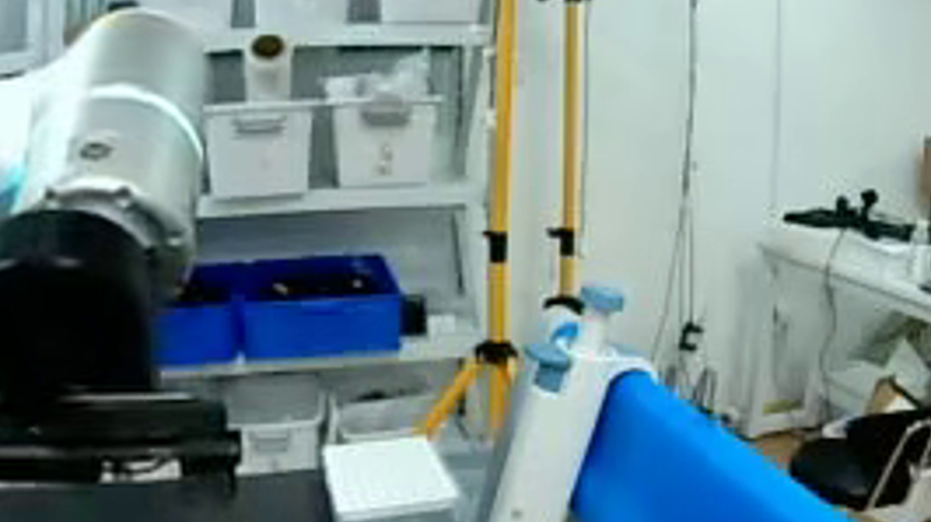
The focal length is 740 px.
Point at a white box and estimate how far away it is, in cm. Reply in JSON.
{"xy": [397, 502], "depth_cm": 60.3}
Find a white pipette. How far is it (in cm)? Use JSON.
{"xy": [537, 471], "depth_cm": 30.3}
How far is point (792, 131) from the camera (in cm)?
267.3
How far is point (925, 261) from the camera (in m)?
1.860
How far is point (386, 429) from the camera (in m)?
2.207
